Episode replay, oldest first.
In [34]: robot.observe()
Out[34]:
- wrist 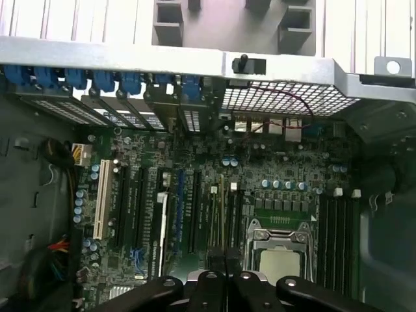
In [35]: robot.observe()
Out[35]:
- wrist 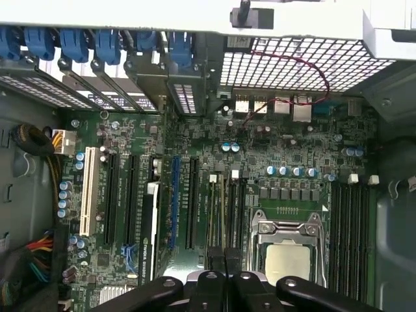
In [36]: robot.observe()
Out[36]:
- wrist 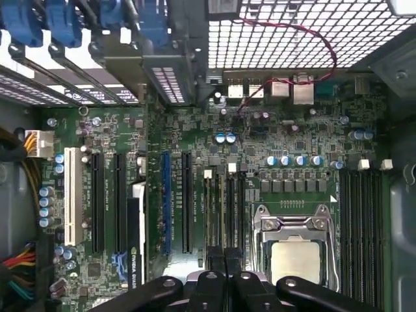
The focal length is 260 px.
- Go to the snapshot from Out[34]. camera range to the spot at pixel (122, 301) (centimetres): 9.2
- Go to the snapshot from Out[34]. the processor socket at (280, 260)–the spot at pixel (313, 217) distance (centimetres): 6.2
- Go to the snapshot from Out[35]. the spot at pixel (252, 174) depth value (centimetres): 26.2
